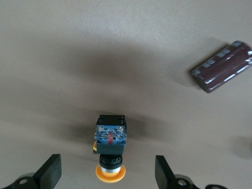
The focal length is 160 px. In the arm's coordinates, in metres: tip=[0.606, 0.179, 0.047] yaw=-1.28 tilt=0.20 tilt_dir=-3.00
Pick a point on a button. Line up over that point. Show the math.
Button: at (110, 143)
Where the gripper would land: (111, 145)
Offset right in the picture ≈ 0.000 m
Offset up in the picture ≈ 0.002 m
Picture right, in the arm's axes = (cos(yaw), sin(yaw)) = (cos(-1.28), sin(-1.28)) = (0.287, -0.958)
Picture up, in the arm's axes = (-sin(yaw), cos(yaw)) = (0.958, 0.287)
Move = offset right × picture right + offset up × picture up = 0.000 × (0.287, -0.958) + 0.002 × (0.958, 0.287) = (0.002, 0.001) m
New position = tip + move = (0.606, 0.179) + (0.002, 0.001) = (0.608, 0.180) m
Distance to move = √(0.002² + 0.001²) = 0.002 m
Lined up already (within 0.02 m)? 0.002 < 0.02, so yes
